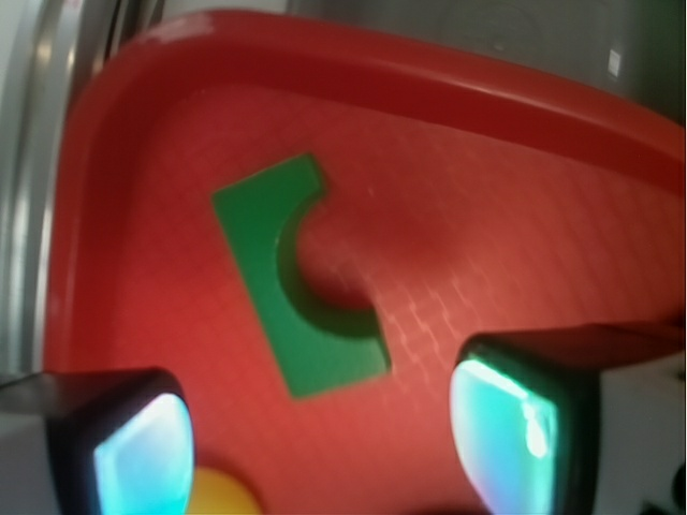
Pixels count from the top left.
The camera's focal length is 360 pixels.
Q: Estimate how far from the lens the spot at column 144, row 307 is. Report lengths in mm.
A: 125 millimetres
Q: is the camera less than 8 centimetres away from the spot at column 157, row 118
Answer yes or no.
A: no
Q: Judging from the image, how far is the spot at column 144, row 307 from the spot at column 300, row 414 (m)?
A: 0.068 metres
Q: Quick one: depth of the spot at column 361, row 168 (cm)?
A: 11.7 centimetres
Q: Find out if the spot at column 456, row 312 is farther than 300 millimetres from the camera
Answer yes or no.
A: no
